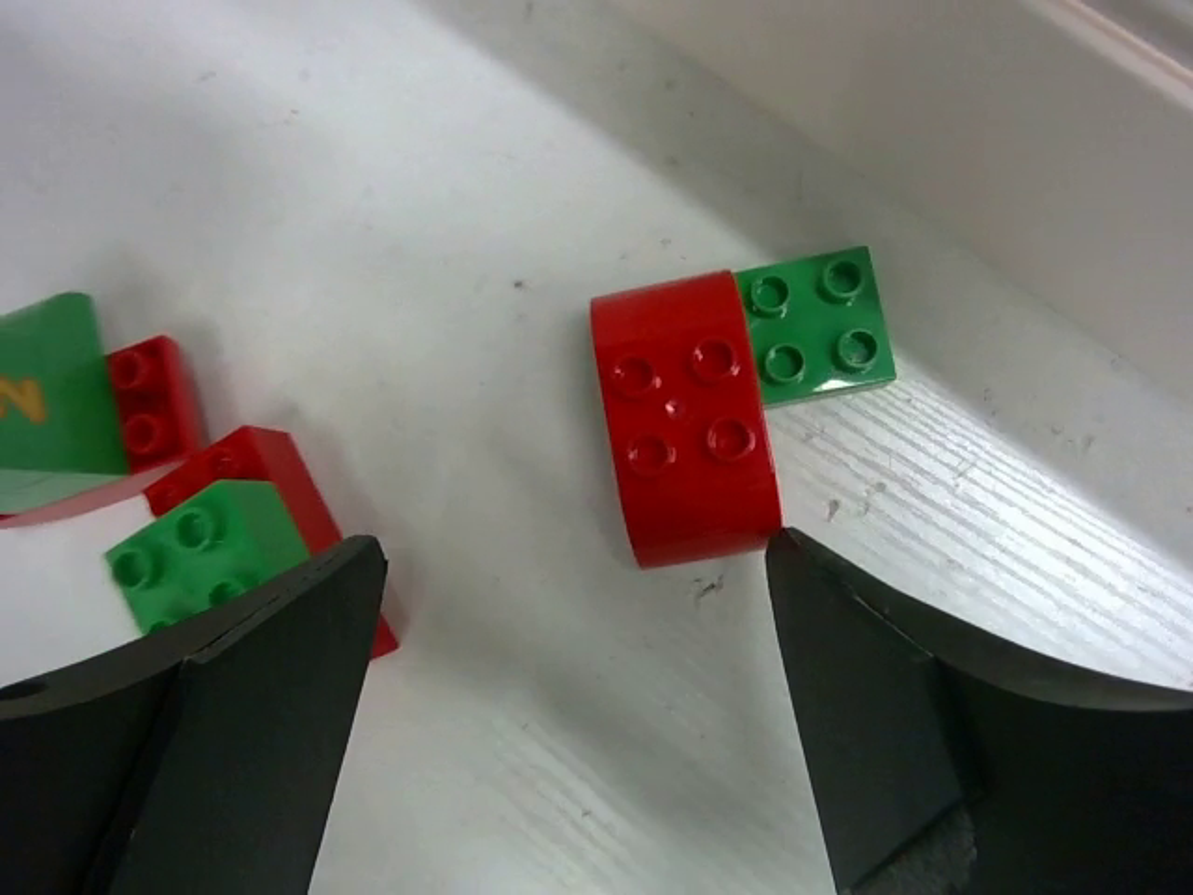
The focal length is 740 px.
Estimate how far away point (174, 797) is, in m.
0.078
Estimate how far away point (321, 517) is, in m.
0.183
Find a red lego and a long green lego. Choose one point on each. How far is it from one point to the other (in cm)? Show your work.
Red lego: at (694, 467), depth ~ 14.7 cm
Long green lego: at (60, 424), depth ~ 16.1 cm
Offset across the image ~ 13.8 cm
Depth offset = 16.1 - 14.7 = 1.4 cm
Total distance = sqrt(offset across the image**2 + depth offset**2) = sqrt(13.8**2 + 1.4**2) = 13.9 cm
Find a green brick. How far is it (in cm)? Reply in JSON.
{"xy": [230, 539], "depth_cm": 14.9}
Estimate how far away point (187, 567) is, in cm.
14.9
